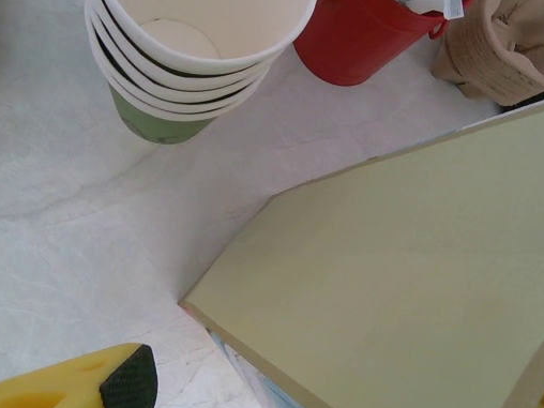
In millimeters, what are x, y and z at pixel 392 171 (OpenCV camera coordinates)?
(52, -14, 180)

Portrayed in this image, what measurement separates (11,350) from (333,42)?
30.3 centimetres

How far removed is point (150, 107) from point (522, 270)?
0.174 metres

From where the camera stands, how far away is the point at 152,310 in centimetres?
29.5

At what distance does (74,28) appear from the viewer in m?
0.300

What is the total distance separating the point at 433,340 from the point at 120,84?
17.0 cm

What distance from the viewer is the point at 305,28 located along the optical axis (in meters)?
0.334

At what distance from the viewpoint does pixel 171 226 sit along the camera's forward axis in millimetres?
306

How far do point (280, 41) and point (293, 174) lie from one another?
0.184 m

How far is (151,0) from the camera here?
0.758ft

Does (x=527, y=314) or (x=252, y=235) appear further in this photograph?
(x=252, y=235)

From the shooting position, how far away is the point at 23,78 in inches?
11.22

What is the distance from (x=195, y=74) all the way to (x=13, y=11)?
0.204m

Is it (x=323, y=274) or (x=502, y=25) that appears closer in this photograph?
(x=323, y=274)

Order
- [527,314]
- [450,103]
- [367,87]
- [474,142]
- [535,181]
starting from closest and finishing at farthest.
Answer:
[527,314] < [535,181] < [474,142] < [367,87] < [450,103]

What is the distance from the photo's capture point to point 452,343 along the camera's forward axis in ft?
0.267

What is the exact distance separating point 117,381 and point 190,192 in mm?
243

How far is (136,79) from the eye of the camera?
0.181m

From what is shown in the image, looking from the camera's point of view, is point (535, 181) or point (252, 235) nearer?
point (535, 181)

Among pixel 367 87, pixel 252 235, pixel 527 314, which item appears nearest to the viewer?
pixel 527 314

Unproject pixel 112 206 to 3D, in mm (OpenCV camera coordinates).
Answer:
(-109, 2, 294)

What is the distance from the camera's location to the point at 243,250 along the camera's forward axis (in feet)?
0.870

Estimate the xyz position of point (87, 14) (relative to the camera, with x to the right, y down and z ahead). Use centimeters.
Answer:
(-7.6, -7.9, 17.7)
